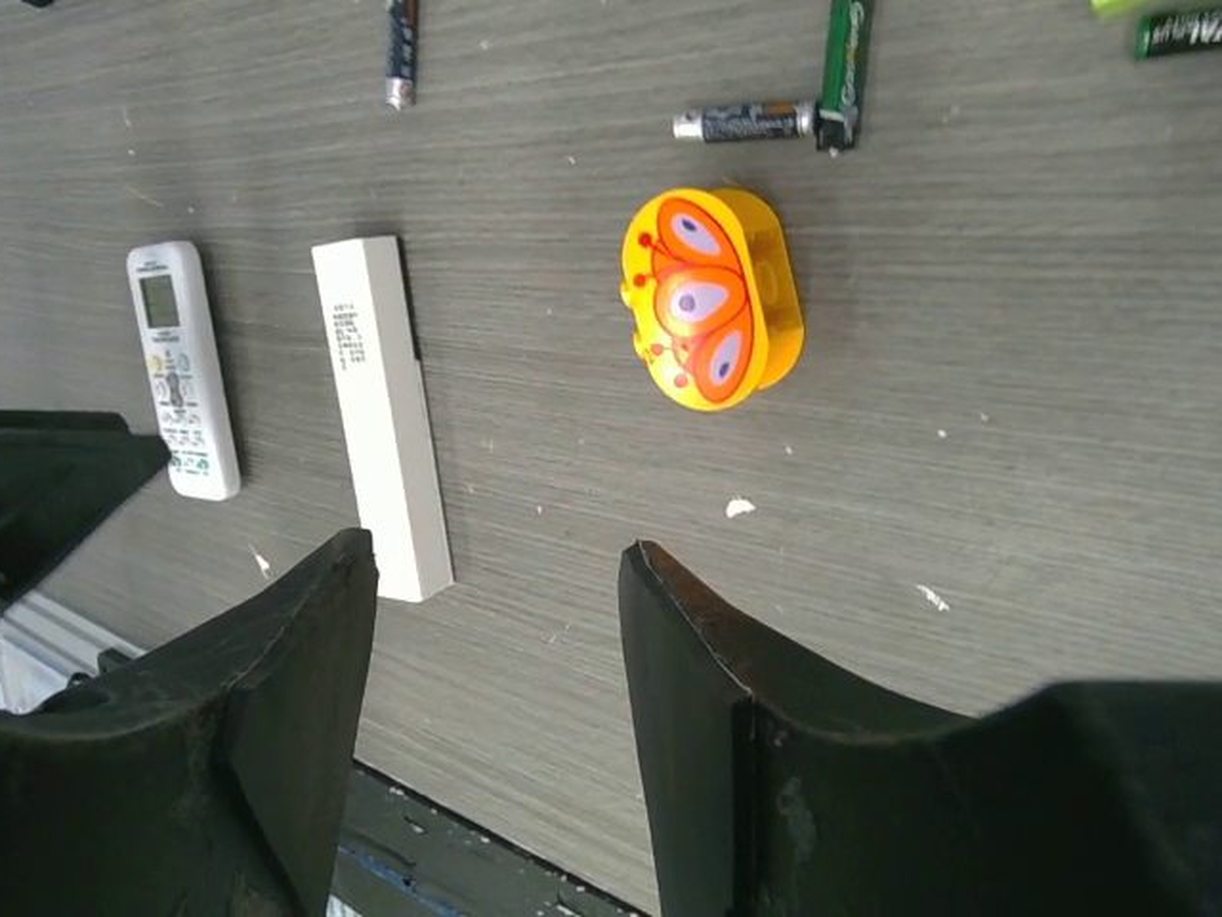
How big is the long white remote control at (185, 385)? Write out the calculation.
True span ≈ 12.9 cm
Edges: (160, 245), (207, 499)
Span in pixels = √((207 - 160)² + (499 - 245)²) = 258 px
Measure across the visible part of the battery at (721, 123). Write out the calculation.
True span ≈ 4.1 cm
Edges: (672, 126), (813, 118)
Span in pixels = √((813 - 672)² + (126 - 118)²) = 141 px
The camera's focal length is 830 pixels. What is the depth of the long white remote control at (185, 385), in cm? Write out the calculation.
Depth = focal length · true span / span in pixels = 830 · 12.9 / 258 = 41.5 cm
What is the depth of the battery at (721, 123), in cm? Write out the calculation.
Depth = focal length · true span / span in pixels = 830 · 4.1 / 141 = 24.1 cm
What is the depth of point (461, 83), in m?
0.30
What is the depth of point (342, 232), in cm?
35.7
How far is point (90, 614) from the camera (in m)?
0.60
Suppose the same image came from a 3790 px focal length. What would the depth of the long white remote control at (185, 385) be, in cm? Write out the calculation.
Depth = focal length · true span / span in pixels = 3790 · 12.9 / 258 = 189.5 cm
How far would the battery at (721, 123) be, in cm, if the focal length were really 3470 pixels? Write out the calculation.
Depth = focal length · true span / span in pixels = 3470 · 4.1 / 141 = 100.9 cm
